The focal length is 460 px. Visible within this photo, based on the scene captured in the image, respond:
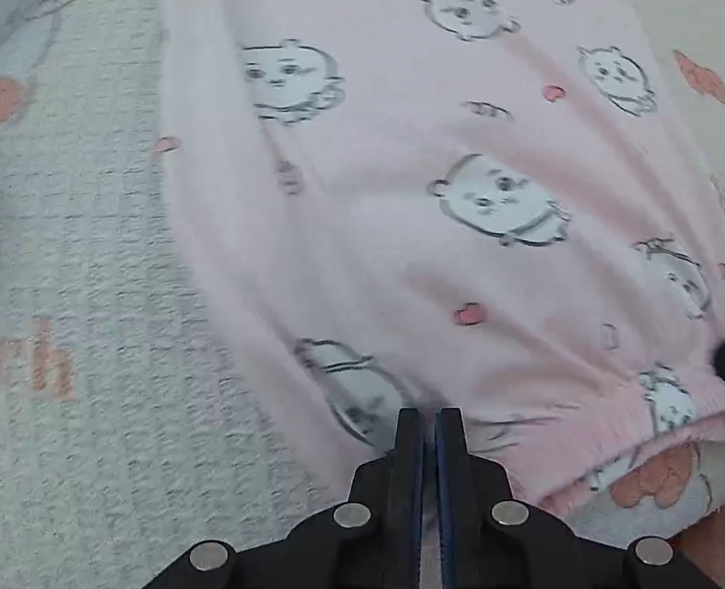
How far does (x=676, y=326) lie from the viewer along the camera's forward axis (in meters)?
0.137

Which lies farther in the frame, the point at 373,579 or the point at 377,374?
the point at 377,374

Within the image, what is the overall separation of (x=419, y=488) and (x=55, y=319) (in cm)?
11.5

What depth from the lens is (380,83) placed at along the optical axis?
14.8 cm

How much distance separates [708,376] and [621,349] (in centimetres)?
4.3

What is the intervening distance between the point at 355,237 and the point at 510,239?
0.047 m

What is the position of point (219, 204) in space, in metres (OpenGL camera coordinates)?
(-0.042, 0.026, -0.128)

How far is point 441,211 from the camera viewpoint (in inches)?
5.39

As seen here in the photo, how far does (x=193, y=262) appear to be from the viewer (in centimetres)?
12.8

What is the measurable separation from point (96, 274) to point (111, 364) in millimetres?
28

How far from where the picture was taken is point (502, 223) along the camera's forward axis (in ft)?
0.452

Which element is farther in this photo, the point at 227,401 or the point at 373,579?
the point at 227,401

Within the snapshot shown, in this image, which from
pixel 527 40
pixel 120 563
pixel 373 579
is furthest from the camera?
pixel 527 40

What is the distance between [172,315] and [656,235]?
16.9 cm

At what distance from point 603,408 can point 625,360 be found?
0.019 m

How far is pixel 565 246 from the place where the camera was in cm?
13.8

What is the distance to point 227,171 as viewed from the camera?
5.14 inches

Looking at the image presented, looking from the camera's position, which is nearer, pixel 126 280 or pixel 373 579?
pixel 373 579

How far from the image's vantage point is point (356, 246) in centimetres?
13.1

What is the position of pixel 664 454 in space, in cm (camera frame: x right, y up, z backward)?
(10.7, -5.8, -13.4)

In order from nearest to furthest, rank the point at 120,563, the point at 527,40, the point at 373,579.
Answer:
1. the point at 373,579
2. the point at 120,563
3. the point at 527,40

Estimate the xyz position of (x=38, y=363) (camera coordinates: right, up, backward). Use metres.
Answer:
(-0.100, -0.020, -0.115)

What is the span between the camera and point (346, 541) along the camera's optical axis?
69 mm
